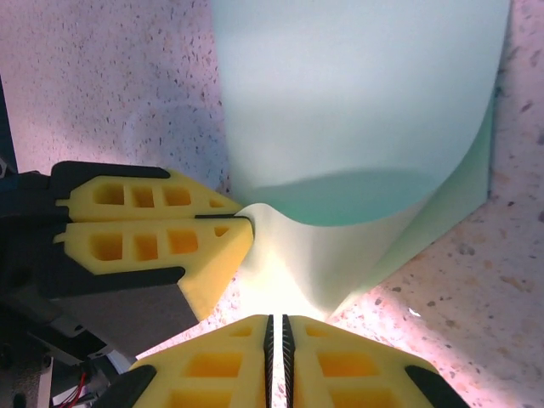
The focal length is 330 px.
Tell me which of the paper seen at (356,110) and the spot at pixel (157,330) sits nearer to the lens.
The paper seen at (356,110) is closer to the camera.
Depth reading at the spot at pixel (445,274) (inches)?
3 in, roughly.
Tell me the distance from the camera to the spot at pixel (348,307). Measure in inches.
About 4 in.
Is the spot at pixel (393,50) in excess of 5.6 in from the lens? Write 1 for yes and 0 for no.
0
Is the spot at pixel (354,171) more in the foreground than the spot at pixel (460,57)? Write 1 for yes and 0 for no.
0
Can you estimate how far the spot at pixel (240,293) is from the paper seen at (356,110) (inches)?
Estimated: 4 in.
